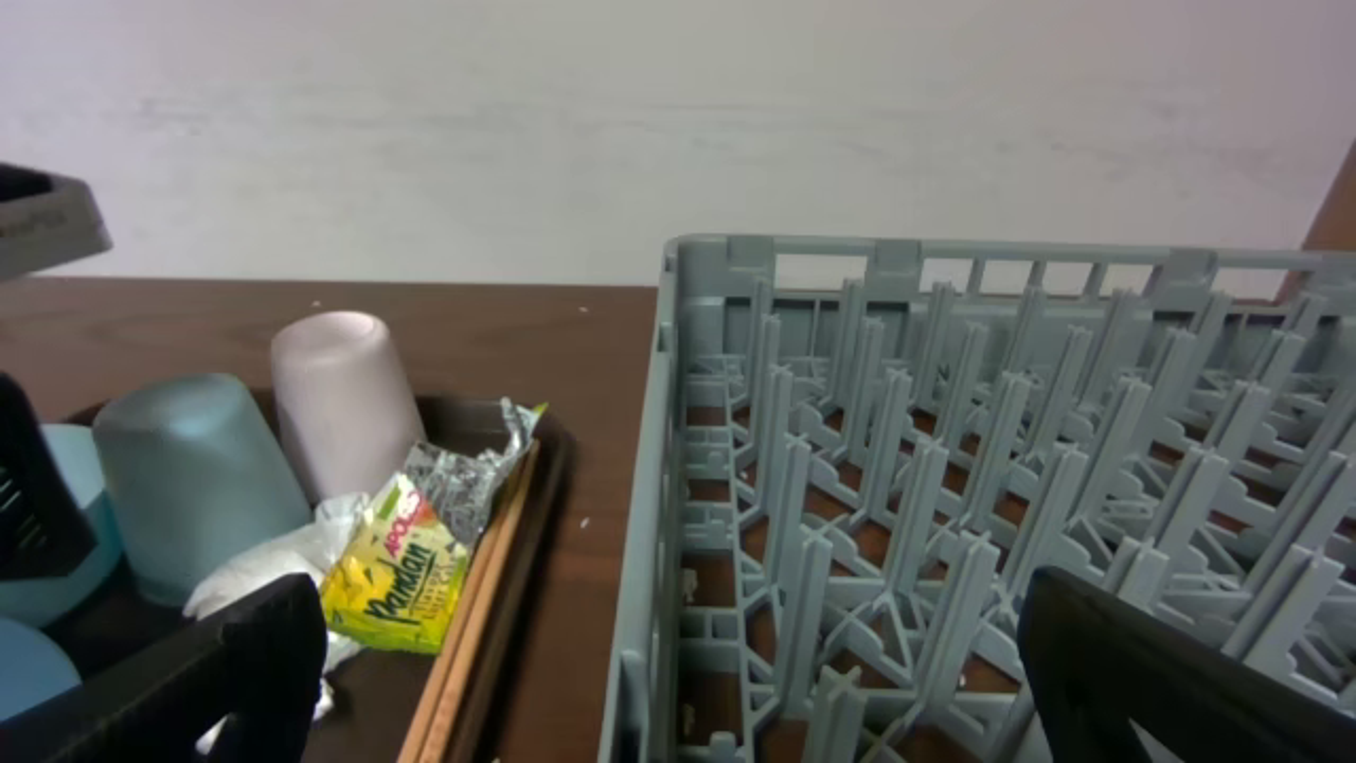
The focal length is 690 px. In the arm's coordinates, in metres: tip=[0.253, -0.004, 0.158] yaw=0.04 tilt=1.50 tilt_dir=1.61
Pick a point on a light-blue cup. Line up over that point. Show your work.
Light-blue cup: at (191, 488)
Where the gripper would land: below the picture
Error right in the picture ≈ -0.199 m
Error up in the picture ≈ 0.155 m
Picture right, in the arm's axes = (cos(yaw), sin(yaw)) = (cos(0.04), sin(0.04)) = (0.999, 0.040)
Picture up, in the arm's axes = (-sin(yaw), cos(yaw)) = (-0.040, 0.999)
Move = error right · picture right + error up · picture up = -0.199 · (0.999, 0.040) + 0.155 · (-0.040, 0.999) = (-0.205, 0.147) m
New position = tip + move = (0.253, -0.004) + (-0.205, 0.147) = (0.048, 0.143) m
Length of the move = √((-0.205)² + 0.147²) = 0.252 m
Already lined up (within 0.02 m)? 0.252 ≥ 0.02, so no
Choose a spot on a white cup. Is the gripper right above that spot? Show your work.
White cup: at (348, 403)
Where the gripper would land: below the picture
Error right in the picture ≈ -0.160 m
Error up in the picture ≈ 0.219 m
Picture right, in the arm's axes = (cos(yaw), sin(yaw)) = (cos(0.04), sin(0.04)) = (0.999, 0.040)
Picture up, in the arm's axes = (-sin(yaw), cos(yaw)) = (-0.040, 0.999)
Move = error right · picture right + error up · picture up = -0.160 · (0.999, 0.040) + 0.219 · (-0.040, 0.999) = (-0.169, 0.212) m
New position = tip + move = (0.253, -0.004) + (-0.169, 0.212) = (0.084, 0.208) m
Length of the move = √((-0.169)² + 0.212²) = 0.271 m
Lined up (within 0.02 m)? 0.271 ≥ 0.02, so no
